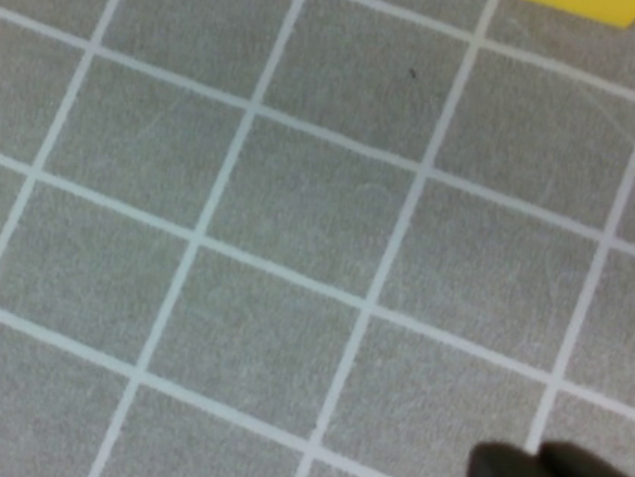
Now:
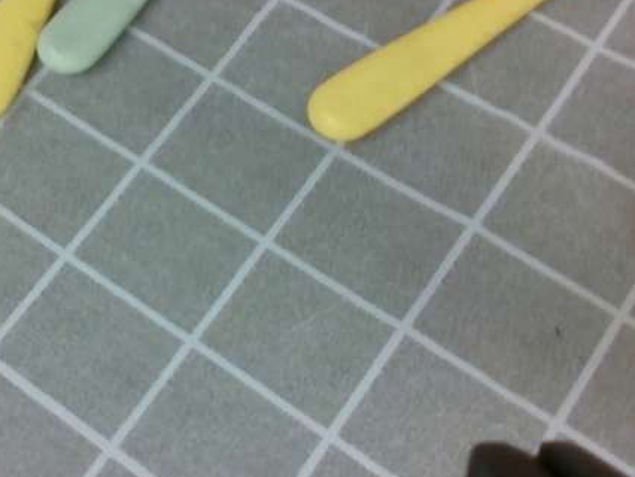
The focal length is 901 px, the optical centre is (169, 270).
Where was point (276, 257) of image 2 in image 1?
[106, 61]
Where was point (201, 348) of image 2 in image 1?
[47, 177]
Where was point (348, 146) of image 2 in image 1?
out of view
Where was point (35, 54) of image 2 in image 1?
out of view
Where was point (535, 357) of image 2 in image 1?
[393, 105]
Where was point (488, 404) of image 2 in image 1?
[352, 166]
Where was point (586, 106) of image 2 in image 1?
out of view
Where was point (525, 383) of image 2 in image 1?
[386, 136]
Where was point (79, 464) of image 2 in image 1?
out of view
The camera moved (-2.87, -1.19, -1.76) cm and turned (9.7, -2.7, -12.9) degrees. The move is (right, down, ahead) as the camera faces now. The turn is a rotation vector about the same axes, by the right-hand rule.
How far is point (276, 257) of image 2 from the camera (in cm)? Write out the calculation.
In image 1: (106, 61)
Lens distortion: small
Without the rotation = (106, 61) rotated by (-9.7, 2.7, 12.9) degrees = (179, 212)
Shift in x = 179 - 276 = -97 px
Pixels from centre = 179 - 169 = 10 px
Depth = (focal length · move right - pixels from centre · move ahead) / shift = (901 · (-2.87) - 10 · (-1.76)) / (-97) = (-2585.87 - (-17.6)) / (-97) = -2568.27 / (-97) = 26.5 cm
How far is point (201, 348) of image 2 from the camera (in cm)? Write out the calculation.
In image 1: (47, 177)
Lens distortion: small
Without the rotation = (47, 177) rotated by (-9.7, 2.7, 12.9) degrees = (97, 309)
Shift in x = 97 - 201 = -104 px
Pixels from centre = 97 - 169 = -72 px
Depth = (focal length · move right - pixels from centre · move ahead) / shift = (901 · (-2.87) - (-72) · (-1.76)) / (-104) = (-2585.87 - 126.72) / (-104) = -2712.59 / (-104) = 26.1 cm
